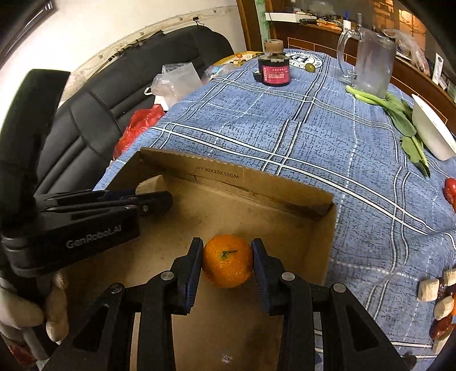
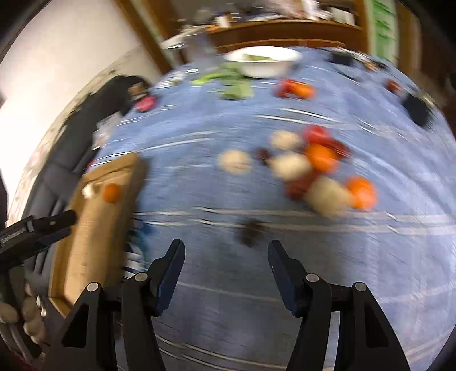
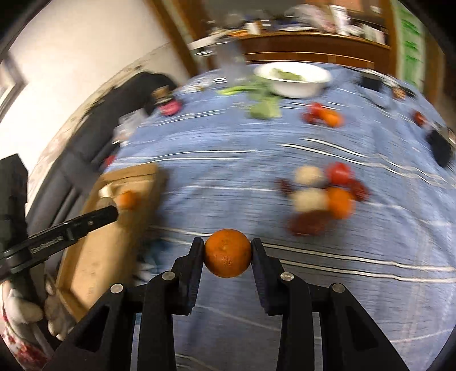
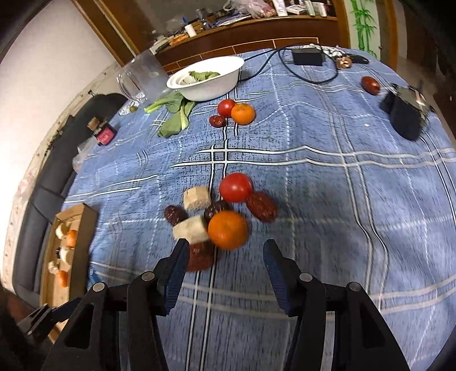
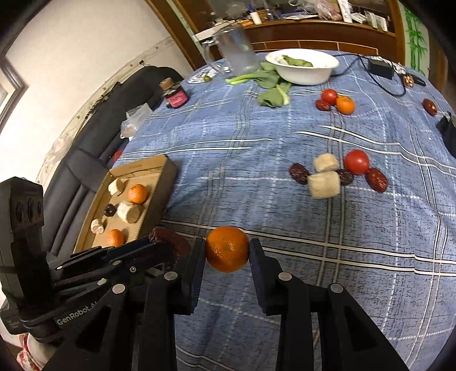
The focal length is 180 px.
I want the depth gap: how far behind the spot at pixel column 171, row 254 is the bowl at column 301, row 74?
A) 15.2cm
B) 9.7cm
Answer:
B
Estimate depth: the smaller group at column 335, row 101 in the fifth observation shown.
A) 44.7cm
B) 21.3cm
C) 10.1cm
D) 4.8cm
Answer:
B
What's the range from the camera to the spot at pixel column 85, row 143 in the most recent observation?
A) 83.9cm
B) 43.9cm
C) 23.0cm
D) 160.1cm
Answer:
A
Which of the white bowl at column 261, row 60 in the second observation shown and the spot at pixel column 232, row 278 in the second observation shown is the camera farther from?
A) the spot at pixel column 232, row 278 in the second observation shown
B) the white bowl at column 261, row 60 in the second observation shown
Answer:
B
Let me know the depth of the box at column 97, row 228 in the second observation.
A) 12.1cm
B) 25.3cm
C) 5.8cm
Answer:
B
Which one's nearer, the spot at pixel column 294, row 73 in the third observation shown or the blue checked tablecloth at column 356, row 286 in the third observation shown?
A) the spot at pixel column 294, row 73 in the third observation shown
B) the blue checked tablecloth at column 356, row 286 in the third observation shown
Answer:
B
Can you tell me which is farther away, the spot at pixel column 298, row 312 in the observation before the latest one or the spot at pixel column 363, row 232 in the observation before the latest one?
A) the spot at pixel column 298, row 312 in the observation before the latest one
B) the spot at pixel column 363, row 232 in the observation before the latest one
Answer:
B
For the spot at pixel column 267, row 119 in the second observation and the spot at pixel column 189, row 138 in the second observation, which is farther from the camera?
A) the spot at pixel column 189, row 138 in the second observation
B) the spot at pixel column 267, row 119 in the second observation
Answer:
A
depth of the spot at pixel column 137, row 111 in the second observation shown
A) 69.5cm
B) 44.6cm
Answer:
B
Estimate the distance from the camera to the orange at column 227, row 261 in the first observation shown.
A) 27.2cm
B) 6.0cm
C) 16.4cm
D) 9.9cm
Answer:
D
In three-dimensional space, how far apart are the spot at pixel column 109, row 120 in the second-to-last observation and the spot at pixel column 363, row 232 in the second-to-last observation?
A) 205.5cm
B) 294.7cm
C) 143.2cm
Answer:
C
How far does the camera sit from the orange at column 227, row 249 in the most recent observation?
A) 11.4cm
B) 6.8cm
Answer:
A
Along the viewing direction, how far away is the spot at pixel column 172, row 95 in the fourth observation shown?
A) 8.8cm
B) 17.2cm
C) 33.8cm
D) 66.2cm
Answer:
C
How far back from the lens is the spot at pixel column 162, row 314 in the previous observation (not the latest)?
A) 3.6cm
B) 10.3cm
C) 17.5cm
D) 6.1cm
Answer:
D
